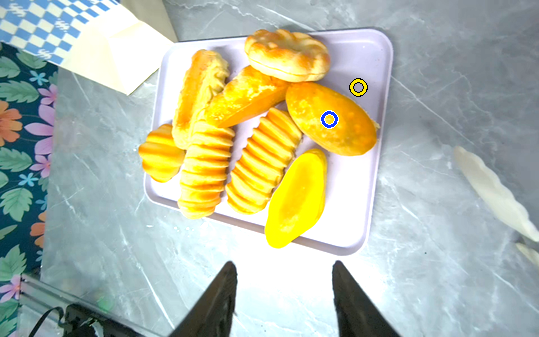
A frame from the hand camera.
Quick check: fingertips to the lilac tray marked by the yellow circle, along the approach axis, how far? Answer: The forward distance from the fingertips along the approach axis to the lilac tray marked by the yellow circle is 20.1 centimetres.
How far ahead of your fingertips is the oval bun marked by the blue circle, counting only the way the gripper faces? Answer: The along-axis distance from the fingertips to the oval bun marked by the blue circle works out to 14.3 centimetres.
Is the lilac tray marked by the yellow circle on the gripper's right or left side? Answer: For alignment with the lilac tray marked by the yellow circle, the direction of travel is right.
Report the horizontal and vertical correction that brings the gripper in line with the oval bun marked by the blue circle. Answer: The planar move that aligns the end effector with the oval bun marked by the blue circle is 5.5 centimetres right and 3.4 centimetres up.
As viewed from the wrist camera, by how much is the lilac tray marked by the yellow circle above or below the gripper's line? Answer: In the gripper frame, the vertical correction needed to align with the lilac tray marked by the yellow circle is 5.8 centimetres up.
